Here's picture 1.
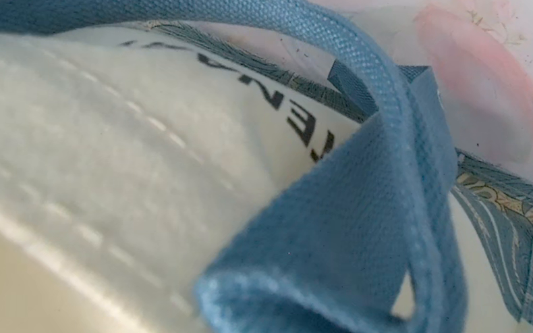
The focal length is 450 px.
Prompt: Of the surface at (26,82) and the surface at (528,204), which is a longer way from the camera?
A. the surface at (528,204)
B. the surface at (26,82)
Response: A

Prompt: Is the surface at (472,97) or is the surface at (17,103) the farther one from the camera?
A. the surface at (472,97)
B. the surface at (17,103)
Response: A

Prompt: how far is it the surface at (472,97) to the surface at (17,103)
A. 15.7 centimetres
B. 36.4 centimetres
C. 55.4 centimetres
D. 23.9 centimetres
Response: B

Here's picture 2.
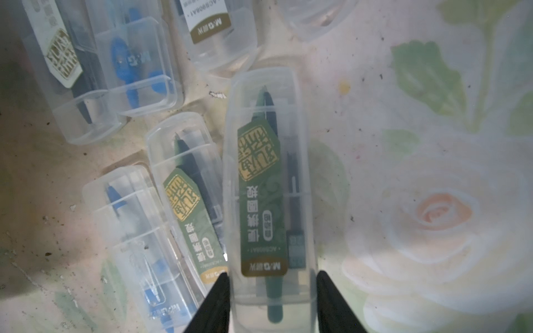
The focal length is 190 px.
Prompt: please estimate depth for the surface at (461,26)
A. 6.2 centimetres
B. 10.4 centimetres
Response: B

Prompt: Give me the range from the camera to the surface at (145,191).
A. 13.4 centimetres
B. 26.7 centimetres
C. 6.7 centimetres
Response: A

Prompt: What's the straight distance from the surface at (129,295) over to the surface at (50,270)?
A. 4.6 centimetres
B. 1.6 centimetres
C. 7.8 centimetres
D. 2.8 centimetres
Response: C

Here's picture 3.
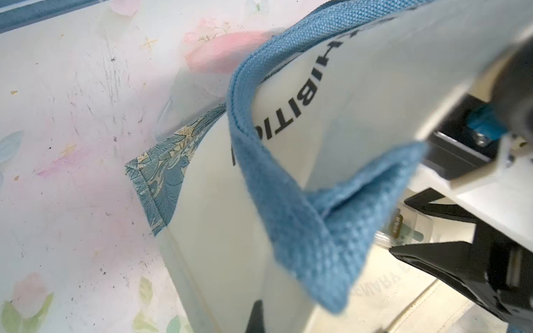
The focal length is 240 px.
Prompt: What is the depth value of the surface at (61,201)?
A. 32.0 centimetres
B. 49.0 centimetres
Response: A

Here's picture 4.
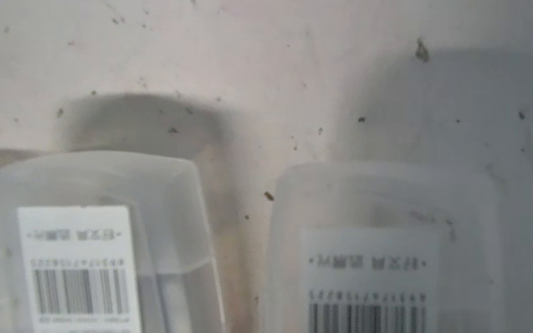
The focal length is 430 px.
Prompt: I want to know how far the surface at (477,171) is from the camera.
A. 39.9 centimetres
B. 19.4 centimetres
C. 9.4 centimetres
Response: C

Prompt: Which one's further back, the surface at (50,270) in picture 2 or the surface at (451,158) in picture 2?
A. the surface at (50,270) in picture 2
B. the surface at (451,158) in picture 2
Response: A

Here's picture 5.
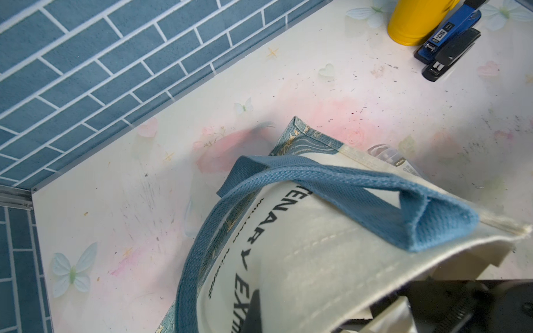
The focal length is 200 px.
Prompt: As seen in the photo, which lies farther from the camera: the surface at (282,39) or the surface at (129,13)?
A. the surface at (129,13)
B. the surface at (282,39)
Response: B

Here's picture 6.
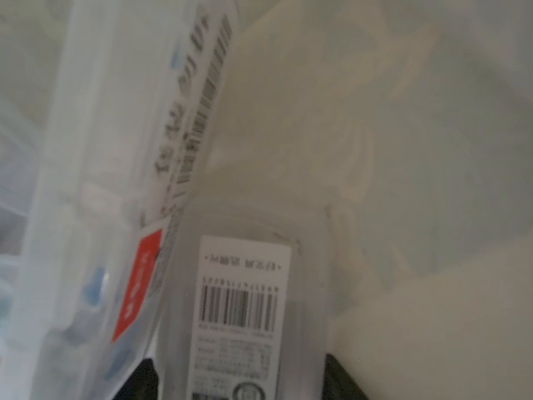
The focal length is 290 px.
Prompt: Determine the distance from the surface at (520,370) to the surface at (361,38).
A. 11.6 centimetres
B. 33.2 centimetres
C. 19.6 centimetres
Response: A

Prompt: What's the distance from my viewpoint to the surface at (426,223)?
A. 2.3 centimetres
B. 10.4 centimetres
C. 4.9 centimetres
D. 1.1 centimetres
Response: B

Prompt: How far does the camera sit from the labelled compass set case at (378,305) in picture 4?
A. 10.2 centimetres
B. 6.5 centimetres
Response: B

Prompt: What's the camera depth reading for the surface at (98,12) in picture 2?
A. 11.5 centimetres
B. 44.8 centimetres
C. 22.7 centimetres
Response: A

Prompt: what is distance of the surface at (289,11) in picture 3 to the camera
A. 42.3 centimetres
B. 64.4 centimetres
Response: A

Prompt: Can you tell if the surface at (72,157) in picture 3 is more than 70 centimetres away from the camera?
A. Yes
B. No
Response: B

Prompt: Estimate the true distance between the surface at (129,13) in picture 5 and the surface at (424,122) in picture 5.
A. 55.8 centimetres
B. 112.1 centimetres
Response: A

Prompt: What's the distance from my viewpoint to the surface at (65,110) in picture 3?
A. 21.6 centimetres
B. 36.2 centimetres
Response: B

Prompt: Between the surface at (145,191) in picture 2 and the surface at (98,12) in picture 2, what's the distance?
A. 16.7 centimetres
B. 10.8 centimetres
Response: B

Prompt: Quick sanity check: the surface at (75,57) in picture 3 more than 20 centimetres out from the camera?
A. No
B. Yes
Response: B

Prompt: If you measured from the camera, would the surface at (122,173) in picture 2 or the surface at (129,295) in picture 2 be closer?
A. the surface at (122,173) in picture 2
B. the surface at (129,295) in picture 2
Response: A

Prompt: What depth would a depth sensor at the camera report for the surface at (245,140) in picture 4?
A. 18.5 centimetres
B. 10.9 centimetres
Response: B

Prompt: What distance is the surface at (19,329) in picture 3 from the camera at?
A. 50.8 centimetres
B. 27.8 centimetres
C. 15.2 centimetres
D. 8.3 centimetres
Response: B

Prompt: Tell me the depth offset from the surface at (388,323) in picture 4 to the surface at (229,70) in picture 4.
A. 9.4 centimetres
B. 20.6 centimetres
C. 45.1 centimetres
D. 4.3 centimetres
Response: D

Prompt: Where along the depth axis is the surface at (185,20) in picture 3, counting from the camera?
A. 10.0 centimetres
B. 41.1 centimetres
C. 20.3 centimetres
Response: B

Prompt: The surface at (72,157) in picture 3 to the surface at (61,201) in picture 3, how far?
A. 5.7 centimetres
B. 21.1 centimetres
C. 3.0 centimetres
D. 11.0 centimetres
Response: A

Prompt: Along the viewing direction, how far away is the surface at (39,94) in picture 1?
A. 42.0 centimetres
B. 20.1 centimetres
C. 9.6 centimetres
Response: C

